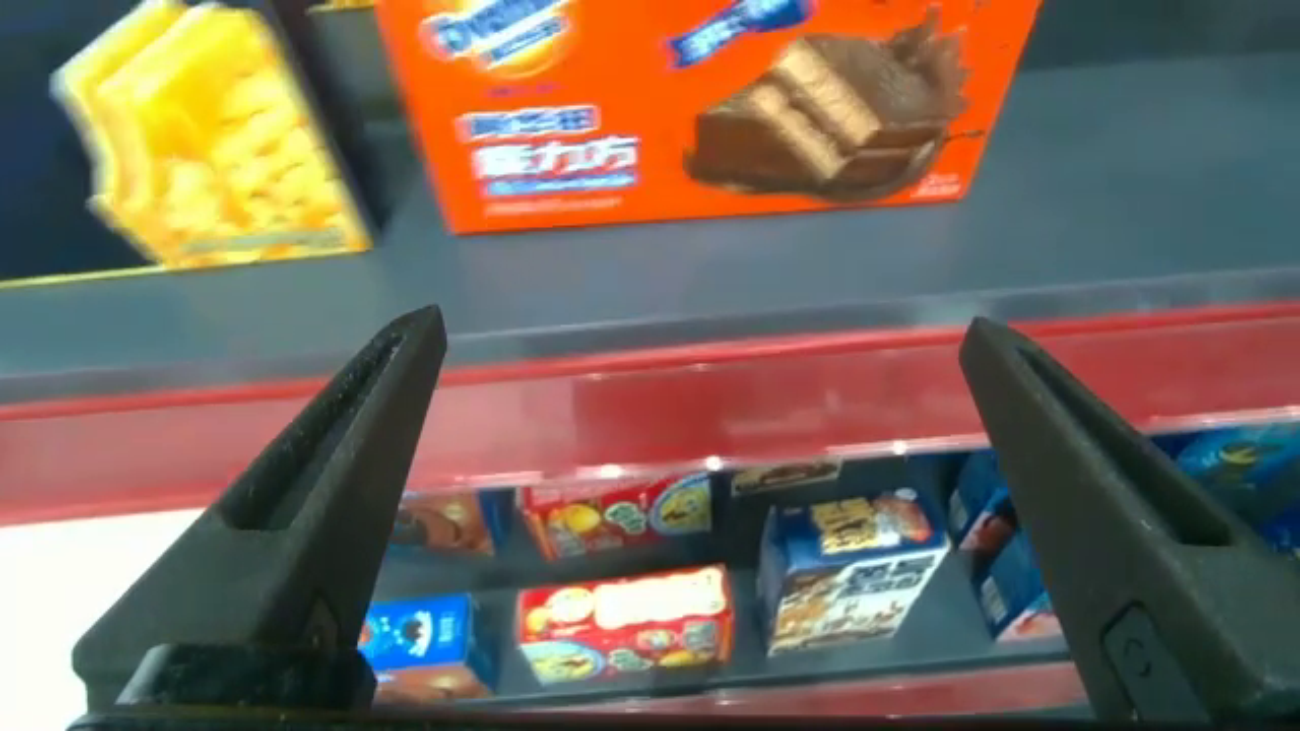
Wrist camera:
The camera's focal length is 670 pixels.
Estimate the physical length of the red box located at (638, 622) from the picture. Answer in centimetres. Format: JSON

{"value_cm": 14.1}

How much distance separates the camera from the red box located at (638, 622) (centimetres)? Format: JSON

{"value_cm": 43.1}

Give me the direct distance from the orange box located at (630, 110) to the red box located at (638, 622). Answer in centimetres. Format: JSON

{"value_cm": 33.6}

